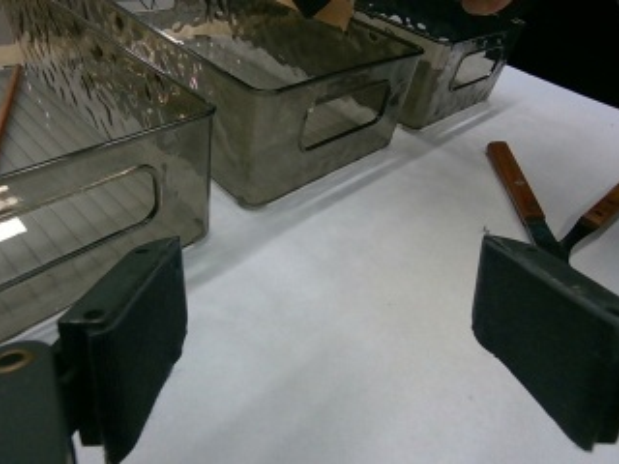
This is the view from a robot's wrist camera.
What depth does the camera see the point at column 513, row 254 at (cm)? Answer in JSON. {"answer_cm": 8.7}
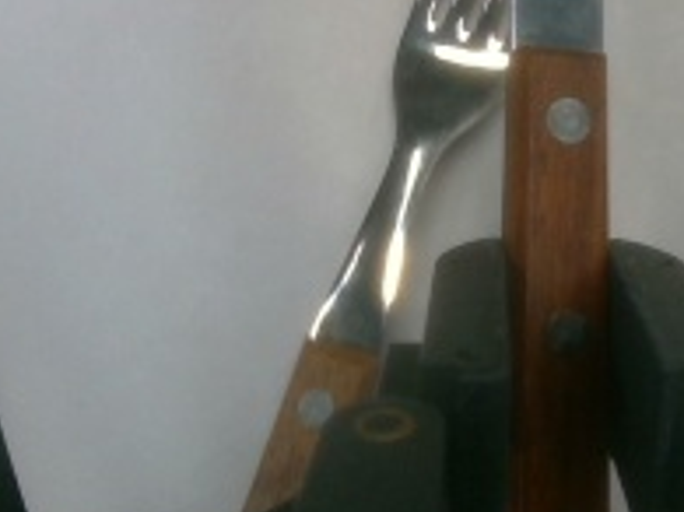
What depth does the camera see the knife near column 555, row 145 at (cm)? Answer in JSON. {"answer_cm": 8.3}
